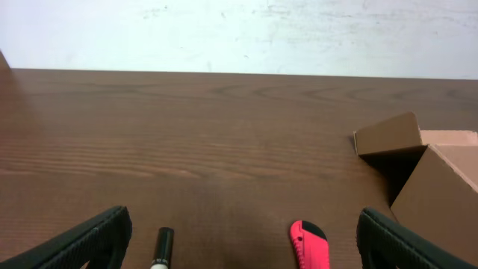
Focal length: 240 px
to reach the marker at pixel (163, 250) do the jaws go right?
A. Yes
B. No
B

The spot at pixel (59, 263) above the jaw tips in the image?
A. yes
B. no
B

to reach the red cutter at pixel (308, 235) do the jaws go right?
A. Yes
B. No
A

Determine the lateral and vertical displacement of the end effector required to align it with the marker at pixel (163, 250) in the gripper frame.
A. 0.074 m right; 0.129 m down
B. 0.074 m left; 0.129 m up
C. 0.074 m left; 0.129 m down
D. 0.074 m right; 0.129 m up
C

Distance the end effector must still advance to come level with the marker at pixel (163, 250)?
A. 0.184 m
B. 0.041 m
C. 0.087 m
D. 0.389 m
C

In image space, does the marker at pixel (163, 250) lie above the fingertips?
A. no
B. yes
A

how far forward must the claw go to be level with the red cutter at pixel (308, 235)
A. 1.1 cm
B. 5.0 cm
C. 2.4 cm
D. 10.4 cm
D

